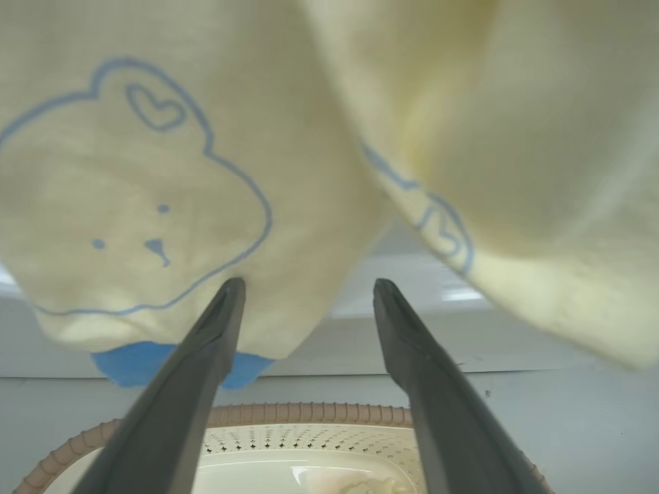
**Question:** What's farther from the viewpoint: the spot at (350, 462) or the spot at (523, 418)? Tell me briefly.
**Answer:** It's the spot at (523, 418).

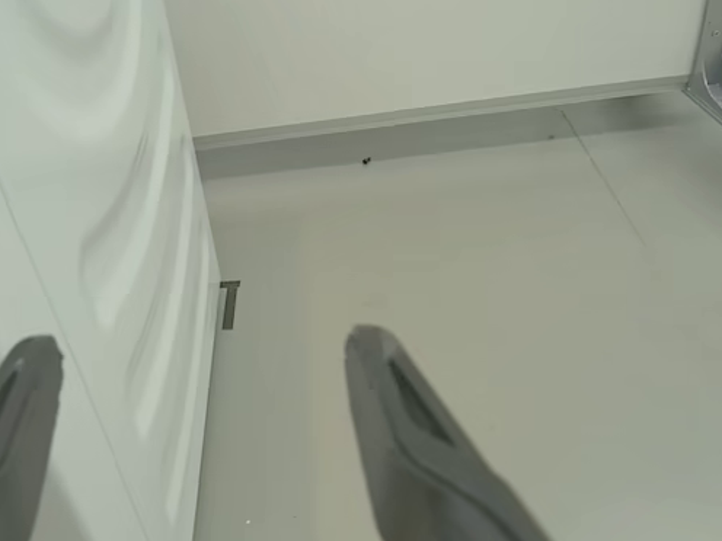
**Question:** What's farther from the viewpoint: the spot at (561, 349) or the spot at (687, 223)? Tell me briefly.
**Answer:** It's the spot at (687, 223).

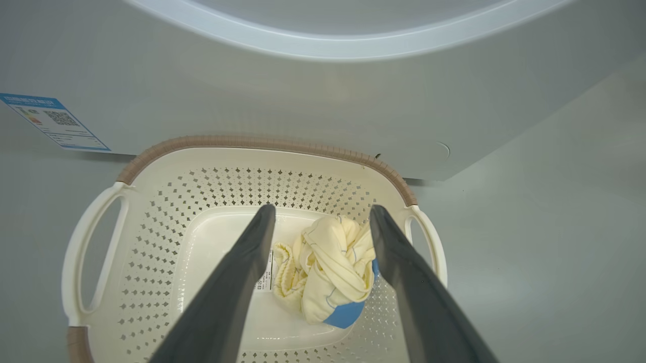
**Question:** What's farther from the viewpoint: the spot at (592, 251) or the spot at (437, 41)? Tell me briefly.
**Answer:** It's the spot at (592, 251).

